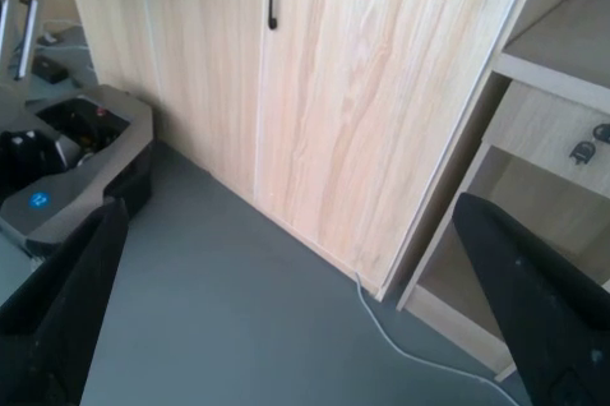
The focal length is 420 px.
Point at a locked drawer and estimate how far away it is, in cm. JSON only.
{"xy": [591, 148], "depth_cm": 55.9}
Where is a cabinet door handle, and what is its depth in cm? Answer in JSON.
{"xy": [271, 18], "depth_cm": 78.3}
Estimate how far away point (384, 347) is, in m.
0.989
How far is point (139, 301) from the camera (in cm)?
104.0
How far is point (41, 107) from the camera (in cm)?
116.7
